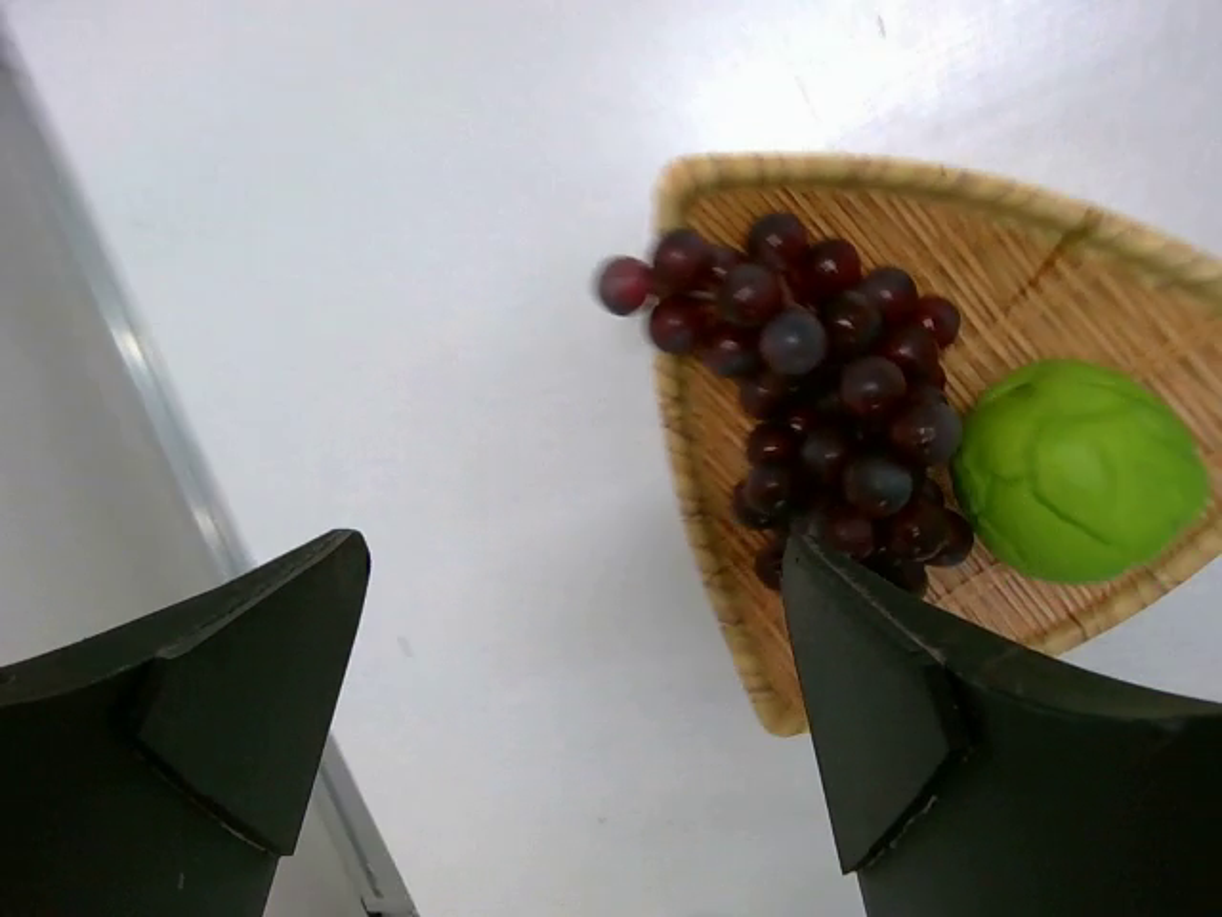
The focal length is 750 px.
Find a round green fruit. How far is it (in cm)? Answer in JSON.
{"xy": [1081, 470], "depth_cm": 21.6}
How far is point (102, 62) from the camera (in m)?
0.380
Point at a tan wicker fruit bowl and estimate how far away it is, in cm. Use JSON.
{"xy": [1070, 239], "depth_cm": 24.0}
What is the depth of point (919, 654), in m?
0.086
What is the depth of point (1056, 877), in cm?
6.4
